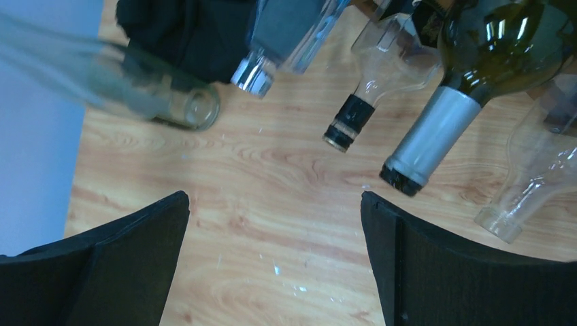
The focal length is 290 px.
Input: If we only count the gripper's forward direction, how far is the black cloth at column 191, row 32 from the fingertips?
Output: 33.1 cm.
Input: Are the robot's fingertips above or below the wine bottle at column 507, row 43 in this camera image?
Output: Below.
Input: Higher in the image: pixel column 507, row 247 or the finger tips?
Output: The finger tips.
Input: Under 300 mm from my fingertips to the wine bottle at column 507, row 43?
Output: Yep.
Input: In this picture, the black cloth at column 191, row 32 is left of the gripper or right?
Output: Left.
